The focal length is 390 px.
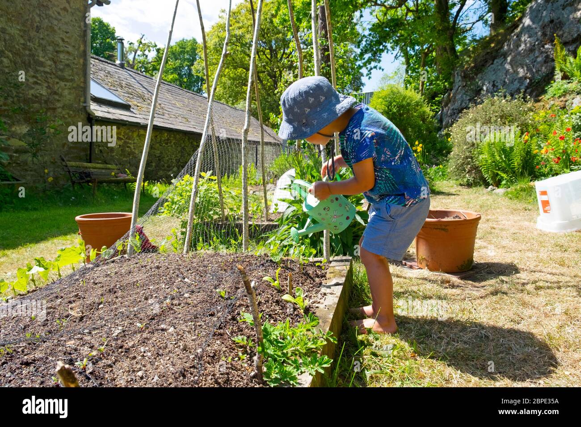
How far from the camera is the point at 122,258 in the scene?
2.92 m

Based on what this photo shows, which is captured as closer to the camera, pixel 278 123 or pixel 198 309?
pixel 198 309

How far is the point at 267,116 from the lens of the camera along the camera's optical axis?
29.8 m

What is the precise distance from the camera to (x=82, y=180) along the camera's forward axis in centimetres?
786

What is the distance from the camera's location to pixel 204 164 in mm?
6312

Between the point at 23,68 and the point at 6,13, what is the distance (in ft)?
2.96

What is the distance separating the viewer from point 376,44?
17.7 metres

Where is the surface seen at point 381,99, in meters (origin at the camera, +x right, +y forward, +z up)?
(2.61, 11.09, 3.24)

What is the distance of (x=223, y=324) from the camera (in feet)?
5.75

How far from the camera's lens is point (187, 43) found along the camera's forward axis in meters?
45.2

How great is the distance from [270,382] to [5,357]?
3.45 ft

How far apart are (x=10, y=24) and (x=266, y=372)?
8.29 metres

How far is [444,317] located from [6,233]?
17.0ft

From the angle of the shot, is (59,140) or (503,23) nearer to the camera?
(59,140)

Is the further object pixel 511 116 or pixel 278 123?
pixel 511 116

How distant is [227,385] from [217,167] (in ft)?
9.16

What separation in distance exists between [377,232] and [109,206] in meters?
6.56

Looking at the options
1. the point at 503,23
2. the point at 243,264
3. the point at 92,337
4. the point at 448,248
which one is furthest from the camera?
the point at 503,23

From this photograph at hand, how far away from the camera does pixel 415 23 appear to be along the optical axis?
13.7 metres

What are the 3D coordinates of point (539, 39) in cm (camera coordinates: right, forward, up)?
(651, 1018, 454)

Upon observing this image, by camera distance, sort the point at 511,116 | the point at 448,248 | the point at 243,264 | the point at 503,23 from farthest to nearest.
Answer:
the point at 503,23 > the point at 511,116 > the point at 448,248 > the point at 243,264

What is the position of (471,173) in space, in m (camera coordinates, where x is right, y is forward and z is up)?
(3.94, 8.45, 0.87)

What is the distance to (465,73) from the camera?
12.2 metres
